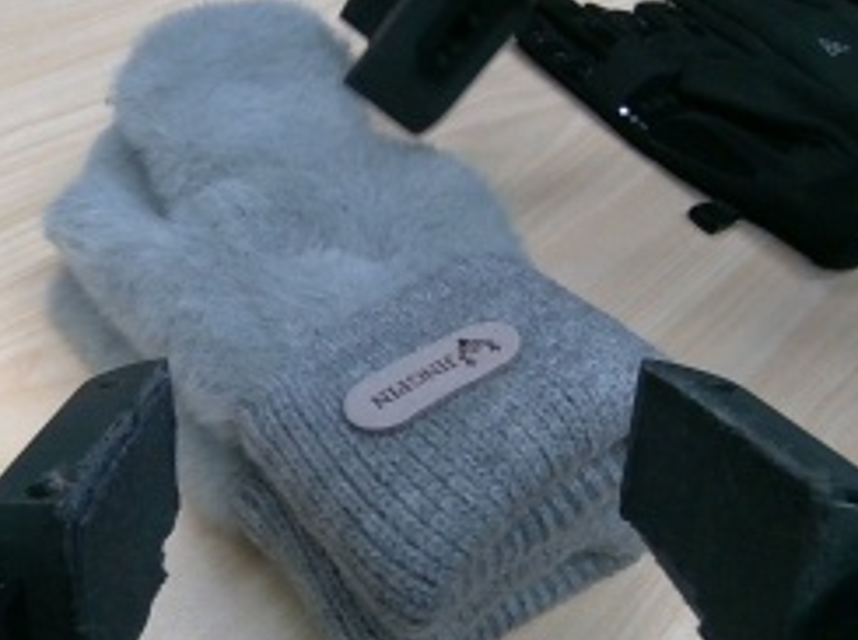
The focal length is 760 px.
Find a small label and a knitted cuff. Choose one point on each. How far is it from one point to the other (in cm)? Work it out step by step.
Small label: at (429, 372), depth ~ 15.6 cm
Knitted cuff: at (436, 421), depth ~ 15.0 cm
Gap in the image plane ~ 1.0 cm
Depth gap = 15.6 - 15.0 = 0.6 cm
Straight-line distance = sqrt(gap in the image plane**2 + depth gap**2) = sqrt(1.0**2 + 0.6**2) = 1.2 cm
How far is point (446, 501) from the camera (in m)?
0.141
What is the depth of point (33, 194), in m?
0.281
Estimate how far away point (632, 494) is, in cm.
10.2
